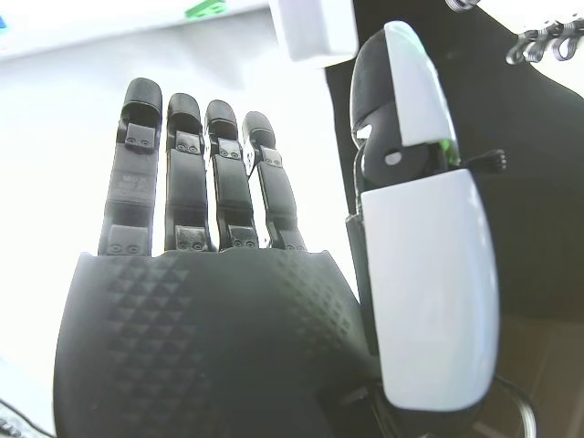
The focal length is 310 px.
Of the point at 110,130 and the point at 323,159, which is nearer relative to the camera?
the point at 110,130

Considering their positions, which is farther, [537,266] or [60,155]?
[537,266]

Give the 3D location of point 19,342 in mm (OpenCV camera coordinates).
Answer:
(-360, 130, 374)

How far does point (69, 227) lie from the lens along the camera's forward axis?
0.389 m

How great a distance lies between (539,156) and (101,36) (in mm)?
856

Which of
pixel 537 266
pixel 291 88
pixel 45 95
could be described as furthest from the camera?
pixel 537 266

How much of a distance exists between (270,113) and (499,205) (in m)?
0.624

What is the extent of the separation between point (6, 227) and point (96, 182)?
114mm

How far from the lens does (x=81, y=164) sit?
1.266 feet

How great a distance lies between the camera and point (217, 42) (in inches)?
18.12

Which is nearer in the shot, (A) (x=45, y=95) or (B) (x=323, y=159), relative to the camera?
(A) (x=45, y=95)

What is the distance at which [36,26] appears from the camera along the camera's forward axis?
0.300 metres

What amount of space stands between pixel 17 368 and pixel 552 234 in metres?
1.092

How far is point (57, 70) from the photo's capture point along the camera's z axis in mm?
356

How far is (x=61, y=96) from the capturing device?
364mm

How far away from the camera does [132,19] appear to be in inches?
13.93

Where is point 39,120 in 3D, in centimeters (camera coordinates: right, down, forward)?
(-31.8, -14.6, 35.6)

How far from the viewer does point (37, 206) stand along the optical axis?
14.50 inches

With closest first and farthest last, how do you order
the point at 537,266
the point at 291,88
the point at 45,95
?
the point at 45,95 < the point at 291,88 < the point at 537,266

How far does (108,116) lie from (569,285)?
44.11 inches

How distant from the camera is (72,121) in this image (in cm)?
37.4

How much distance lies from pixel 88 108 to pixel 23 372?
0.353 metres

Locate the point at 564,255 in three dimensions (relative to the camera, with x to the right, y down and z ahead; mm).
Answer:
(691, 37, 778)
